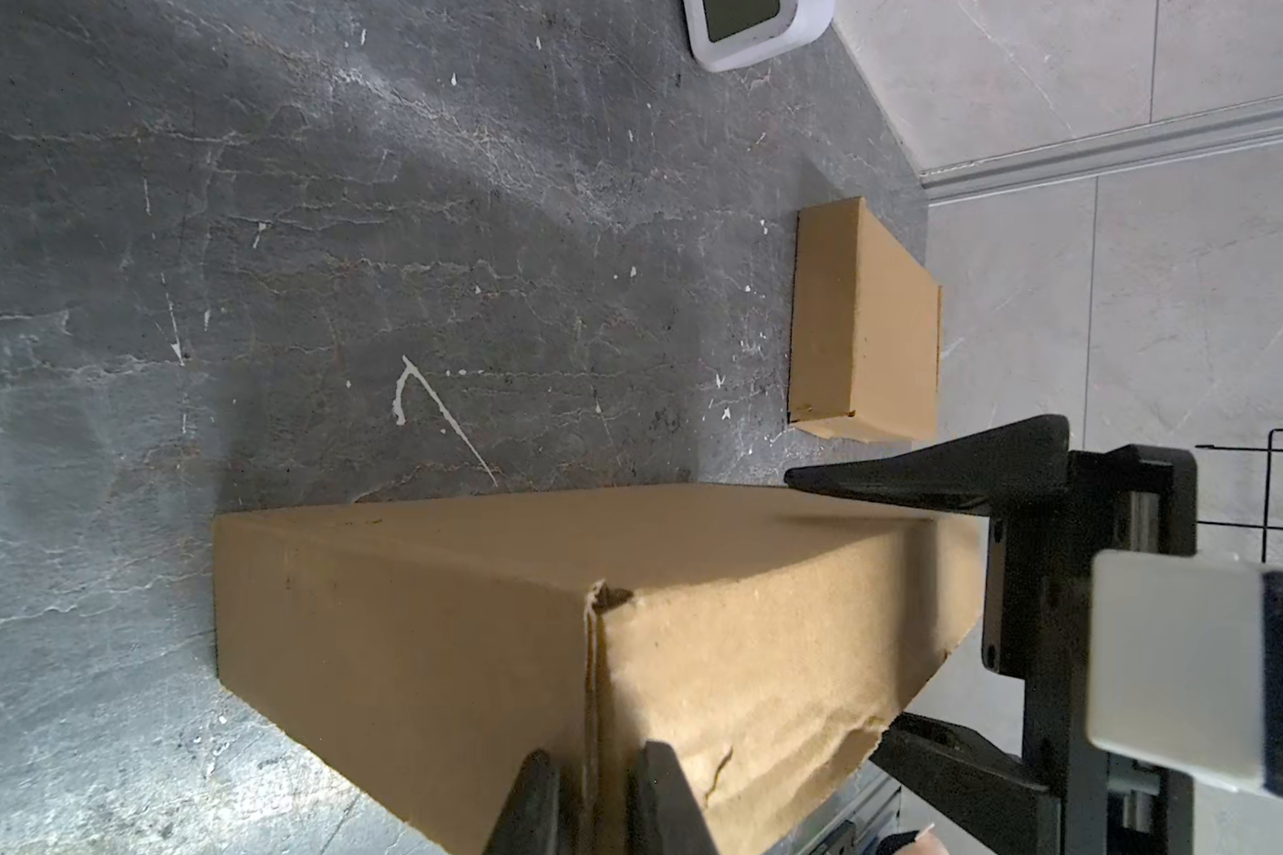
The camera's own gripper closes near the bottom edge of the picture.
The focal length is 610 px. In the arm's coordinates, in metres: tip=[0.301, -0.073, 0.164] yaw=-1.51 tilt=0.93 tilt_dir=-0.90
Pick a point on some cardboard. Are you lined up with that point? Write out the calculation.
Cardboard: at (735, 623)
Where the gripper would land if lowered straight down: (485, 738)
Offset right in the image ≈ 0.032 m
Offset up in the image ≈ 0.018 m
Image right, in the arm's axes = (cos(yaw), sin(yaw)) = (cos(-1.51), sin(-1.51)) = (0.061, -0.998)
Image up, in the arm's axes = (-sin(yaw), cos(yaw)) = (0.998, 0.061)
Move = offset right × image right + offset up × image up = 0.032 × (0.061, -0.998) + 0.018 × (0.998, 0.061) = (0.020, -0.031) m
New position = tip + move = (0.301, -0.073) + (0.020, -0.031) = (0.321, -0.104) m
Distance to move = √(0.020² + (-0.031)²) = 0.037 m
Lined up (within 0.02 m)? 0.037 ≥ 0.02, so no
